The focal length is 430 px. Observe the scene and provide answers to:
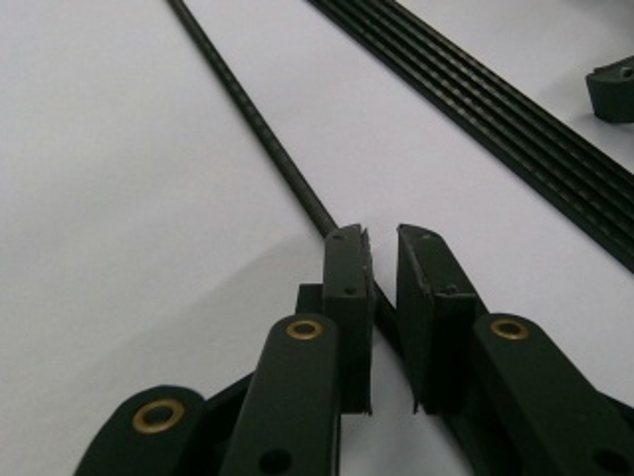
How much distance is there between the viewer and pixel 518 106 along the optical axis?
0.457 ft

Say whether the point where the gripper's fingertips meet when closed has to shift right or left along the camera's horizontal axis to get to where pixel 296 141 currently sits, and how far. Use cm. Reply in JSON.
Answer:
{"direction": "left", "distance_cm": 2.3}

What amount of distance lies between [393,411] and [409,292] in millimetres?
35

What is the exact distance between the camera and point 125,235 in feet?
0.376

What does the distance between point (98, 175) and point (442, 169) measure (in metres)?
0.100

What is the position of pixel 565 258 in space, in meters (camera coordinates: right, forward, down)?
(0.073, 0.121, 0.006)

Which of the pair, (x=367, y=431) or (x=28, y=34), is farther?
(x=28, y=34)

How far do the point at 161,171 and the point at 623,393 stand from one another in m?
0.135

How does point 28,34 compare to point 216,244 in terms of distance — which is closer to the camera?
point 216,244

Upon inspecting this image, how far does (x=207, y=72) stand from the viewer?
139 millimetres

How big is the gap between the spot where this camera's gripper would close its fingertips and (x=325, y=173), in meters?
0.033

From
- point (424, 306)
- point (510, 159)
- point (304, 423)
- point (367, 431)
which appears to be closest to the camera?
point (304, 423)

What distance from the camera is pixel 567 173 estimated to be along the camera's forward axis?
0.129 m

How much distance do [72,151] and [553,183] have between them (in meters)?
0.141

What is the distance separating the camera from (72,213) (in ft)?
0.380

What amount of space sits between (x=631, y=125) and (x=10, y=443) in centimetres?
20.3

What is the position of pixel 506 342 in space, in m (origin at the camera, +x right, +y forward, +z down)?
(0.029, 0.063, 0.016)

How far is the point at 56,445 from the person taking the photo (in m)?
0.094

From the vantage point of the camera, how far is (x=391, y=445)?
0.319 ft

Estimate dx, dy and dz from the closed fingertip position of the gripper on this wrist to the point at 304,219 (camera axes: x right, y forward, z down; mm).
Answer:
(-20, 8, -12)

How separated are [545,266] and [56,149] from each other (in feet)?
0.468

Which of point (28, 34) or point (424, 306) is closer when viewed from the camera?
point (424, 306)

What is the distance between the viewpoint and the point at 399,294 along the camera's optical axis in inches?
3.58

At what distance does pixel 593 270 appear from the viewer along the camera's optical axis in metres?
0.120

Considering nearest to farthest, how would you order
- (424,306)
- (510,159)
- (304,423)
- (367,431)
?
(304,423) < (424,306) < (367,431) < (510,159)

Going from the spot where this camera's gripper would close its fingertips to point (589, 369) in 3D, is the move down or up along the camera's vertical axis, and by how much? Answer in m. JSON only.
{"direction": "down", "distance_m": 0.028}

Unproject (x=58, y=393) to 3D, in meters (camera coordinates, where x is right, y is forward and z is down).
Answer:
(-0.057, 0.098, 0.035)
